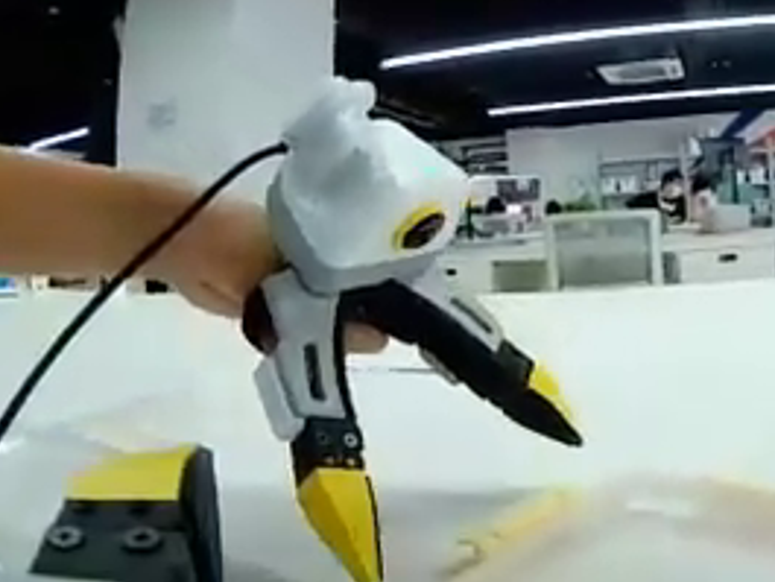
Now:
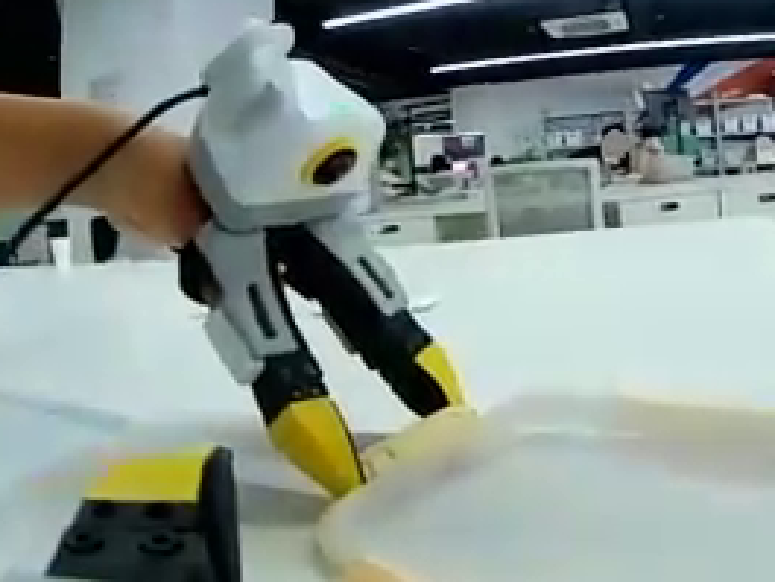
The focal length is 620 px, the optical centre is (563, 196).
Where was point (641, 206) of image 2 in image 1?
[699, 257]
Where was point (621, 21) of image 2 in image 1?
[677, 68]
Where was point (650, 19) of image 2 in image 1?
[706, 66]
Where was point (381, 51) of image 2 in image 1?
[440, 91]
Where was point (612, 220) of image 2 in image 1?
[670, 272]
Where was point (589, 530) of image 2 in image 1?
out of view
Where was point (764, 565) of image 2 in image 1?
out of view
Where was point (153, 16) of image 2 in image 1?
[213, 48]
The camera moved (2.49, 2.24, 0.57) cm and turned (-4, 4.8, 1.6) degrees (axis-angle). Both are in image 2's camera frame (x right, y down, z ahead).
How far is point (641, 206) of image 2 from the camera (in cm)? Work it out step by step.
In image 1: (699, 257)
Lens distortion: small
Corrected for the turn = (699, 257) rotated by (4, -4.8, -1.6) degrees = (646, 210)
Disparity in x = 646 − 641 = 5 px, too small to triangulate
Estimated depth ≈ 253.5 cm
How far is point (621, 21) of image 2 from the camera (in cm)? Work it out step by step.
In image 1: (677, 68)
Lens distortion: small
Corrected for the turn = (677, 68) rotated by (4, -4.8, -1.6) degrees = (621, 21)
Disparity in x = 621 − 621 = 0 px, too small to triangulate
Estimated depth ≈ 514.2 cm
